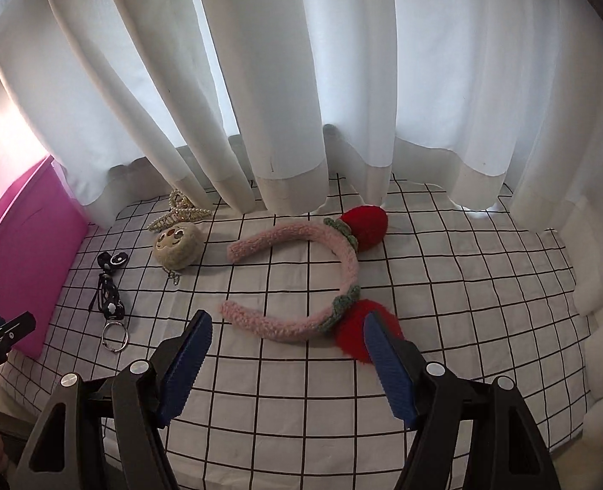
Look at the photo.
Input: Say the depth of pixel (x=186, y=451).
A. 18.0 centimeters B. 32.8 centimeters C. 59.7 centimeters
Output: A.
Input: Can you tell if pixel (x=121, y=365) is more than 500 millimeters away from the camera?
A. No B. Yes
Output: A.
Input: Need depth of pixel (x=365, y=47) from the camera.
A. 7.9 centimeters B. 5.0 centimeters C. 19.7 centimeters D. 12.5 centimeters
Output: C.
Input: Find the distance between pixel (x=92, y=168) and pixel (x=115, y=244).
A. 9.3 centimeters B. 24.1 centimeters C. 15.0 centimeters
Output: C.
